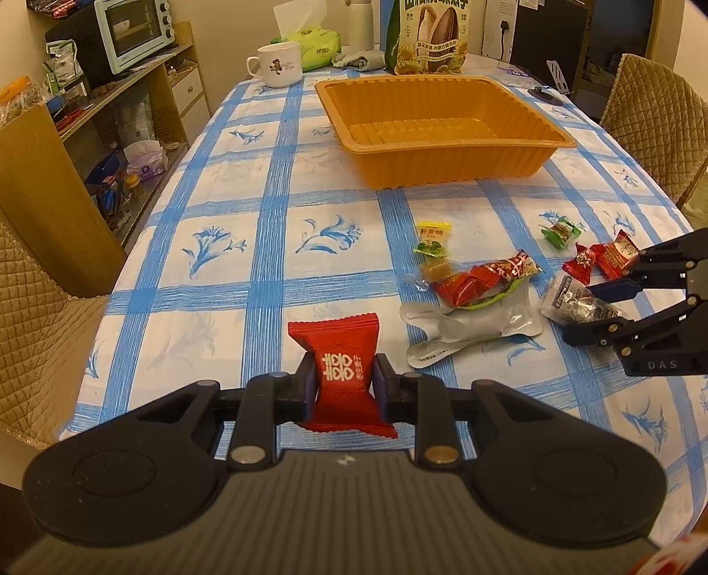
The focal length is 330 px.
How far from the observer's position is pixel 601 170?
375 millimetres

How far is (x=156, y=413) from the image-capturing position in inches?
2.86

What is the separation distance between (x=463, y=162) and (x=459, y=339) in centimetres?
19.3

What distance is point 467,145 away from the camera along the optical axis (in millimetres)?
274

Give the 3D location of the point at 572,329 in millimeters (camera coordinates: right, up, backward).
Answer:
(172, -38, -206)

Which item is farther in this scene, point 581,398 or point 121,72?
point 121,72

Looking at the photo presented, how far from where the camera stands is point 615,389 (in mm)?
185

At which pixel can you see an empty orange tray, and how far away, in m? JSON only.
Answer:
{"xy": [447, 163], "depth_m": 0.308}

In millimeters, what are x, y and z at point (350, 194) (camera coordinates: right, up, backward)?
(5, 87, -329)

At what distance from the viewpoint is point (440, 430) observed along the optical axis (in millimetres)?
68

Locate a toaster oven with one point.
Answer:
(132, 31)

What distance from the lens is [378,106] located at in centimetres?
41.5

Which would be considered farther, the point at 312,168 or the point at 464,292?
the point at 312,168

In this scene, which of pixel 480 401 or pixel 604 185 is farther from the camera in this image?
pixel 604 185

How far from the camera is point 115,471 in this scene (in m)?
0.045

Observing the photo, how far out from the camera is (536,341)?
0.715 feet

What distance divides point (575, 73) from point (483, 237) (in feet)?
3.837

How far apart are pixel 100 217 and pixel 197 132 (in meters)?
0.715

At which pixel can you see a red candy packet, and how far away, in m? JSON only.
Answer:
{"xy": [343, 367], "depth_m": 0.137}

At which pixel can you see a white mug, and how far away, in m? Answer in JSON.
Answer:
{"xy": [277, 66], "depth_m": 0.520}

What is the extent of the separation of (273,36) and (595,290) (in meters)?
1.408
